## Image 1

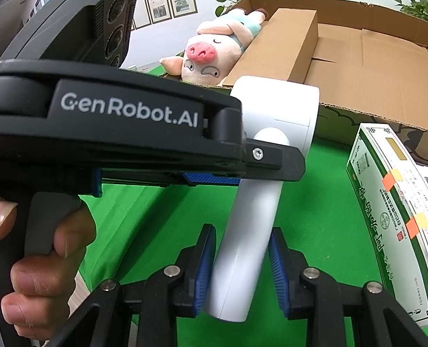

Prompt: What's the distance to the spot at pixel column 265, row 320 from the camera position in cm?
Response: roughly 13.4 cm

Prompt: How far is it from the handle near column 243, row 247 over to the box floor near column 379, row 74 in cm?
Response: roughly 33.9 cm

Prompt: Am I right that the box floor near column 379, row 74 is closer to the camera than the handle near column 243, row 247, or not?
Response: nope

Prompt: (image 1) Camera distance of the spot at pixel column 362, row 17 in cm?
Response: roughly 26.7 cm

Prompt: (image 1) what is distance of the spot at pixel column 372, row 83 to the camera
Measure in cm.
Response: roughly 23.1 cm

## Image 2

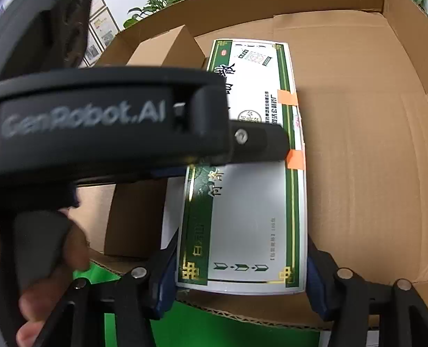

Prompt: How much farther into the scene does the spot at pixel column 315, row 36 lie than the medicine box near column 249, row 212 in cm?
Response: roughly 9.2 cm

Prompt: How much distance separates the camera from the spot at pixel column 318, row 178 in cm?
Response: roughly 14.0 cm

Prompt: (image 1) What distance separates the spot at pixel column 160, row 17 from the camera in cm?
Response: roughly 128.3 cm

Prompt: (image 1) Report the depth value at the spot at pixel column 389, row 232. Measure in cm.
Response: roughly 10.9 cm

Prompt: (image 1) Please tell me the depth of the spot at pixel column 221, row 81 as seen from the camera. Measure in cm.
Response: roughly 25.4 cm

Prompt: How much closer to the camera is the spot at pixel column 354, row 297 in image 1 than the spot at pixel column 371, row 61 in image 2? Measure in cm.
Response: 9.2 cm

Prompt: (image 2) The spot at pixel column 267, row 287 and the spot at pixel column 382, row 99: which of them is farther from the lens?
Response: the spot at pixel column 382, row 99

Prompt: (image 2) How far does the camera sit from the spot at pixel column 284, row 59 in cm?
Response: roughly 13.3 cm

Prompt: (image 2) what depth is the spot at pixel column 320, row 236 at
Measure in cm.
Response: roughly 12.6 cm

